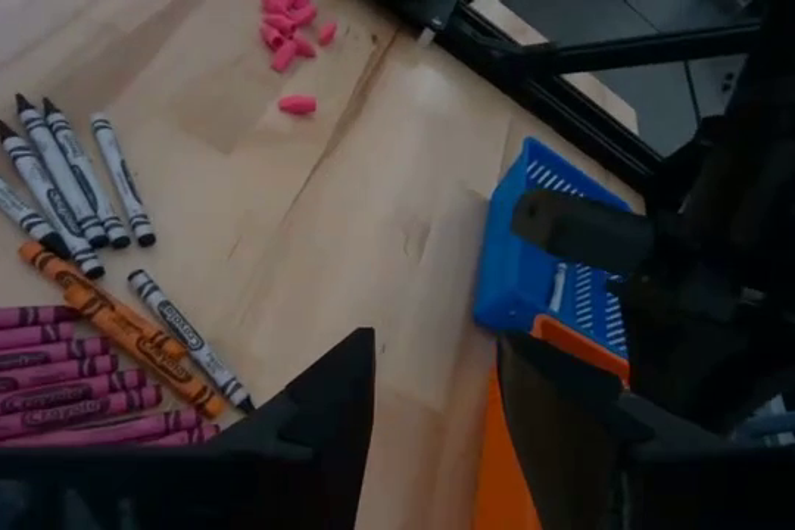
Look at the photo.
If a plan requires the orange-brown crayon at (81, 299) to be left of the gripper in the camera view, is that requirement met?
(A) no (B) yes
B
If this photo were flipped horizontally, would the orange crayon at (56, 270) appear on the right or left side of the gripper?
(A) left (B) right
B
